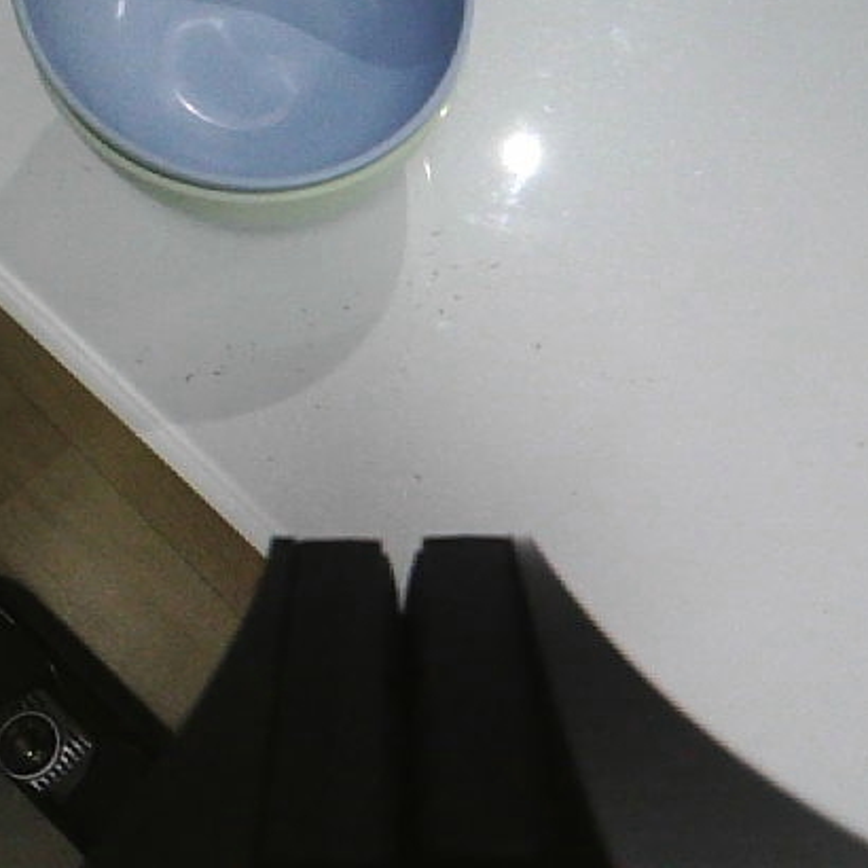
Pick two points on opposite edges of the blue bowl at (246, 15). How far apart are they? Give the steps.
Real size ≈ 13.0 cm
Edge pixels: (20, 23), (466, 23)
Apparent size = 466 − 20 = 446 px
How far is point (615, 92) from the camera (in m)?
0.393
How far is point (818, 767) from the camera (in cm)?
31.1
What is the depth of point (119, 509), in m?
1.103
